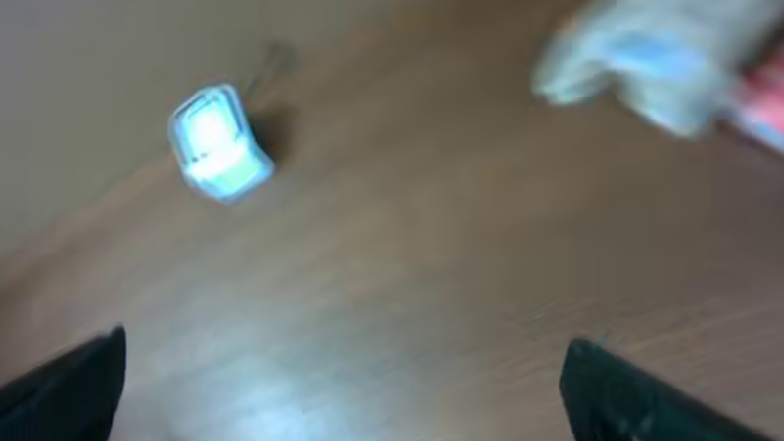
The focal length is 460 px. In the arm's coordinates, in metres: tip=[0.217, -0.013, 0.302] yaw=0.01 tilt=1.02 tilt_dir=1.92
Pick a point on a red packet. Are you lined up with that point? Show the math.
Red packet: pixel (772, 103)
Going straight down, the gripper lands at: (546, 416)
Error right in the picture: about 0.197 m
Error up in the picture: about 0.201 m
Picture right, in the arm's axes = (cos(yaw), sin(yaw)) = (cos(0.01), sin(0.01)) = (1.000, 0.010)
Picture up, in the arm's axes = (-sin(yaw), cos(yaw)) = (-0.010, 1.000)
Move = error right * picture right + error up * picture up = 0.197 * (1.000, 0.010) + 0.201 * (-0.010, 1.000) = (0.195, 0.203) m
New position = tip + move = (0.217, -0.013) + (0.195, 0.203) = (0.412, 0.190) m
Length of the move = sqrt(0.195^2 + 0.203^2) = 0.281 m
Lined up (within 0.02 m)? 0.281 >= 0.02, so no
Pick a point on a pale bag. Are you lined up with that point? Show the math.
Pale bag: pixel (665, 40)
Going straight down, the gripper lands at: (546, 416)
Error right in the picture: about 0.151 m
Error up in the picture: about 0.272 m
Picture right, in the arm's axes = (cos(yaw), sin(yaw)) = (cos(0.01), sin(0.01)) = (1.000, 0.010)
Picture up, in the arm's axes = (-sin(yaw), cos(yaw)) = (-0.010, 1.000)
Move = error right * picture right + error up * picture up = 0.151 * (1.000, 0.010) + 0.272 * (-0.010, 1.000) = (0.148, 0.274) m
New position = tip + move = (0.217, -0.013) + (0.148, 0.274) = (0.365, 0.261) m
Length of the move = sqrt(0.148^2 + 0.274^2) = 0.311 m
Lined up (within 0.02 m)? 0.311 >= 0.02, so no
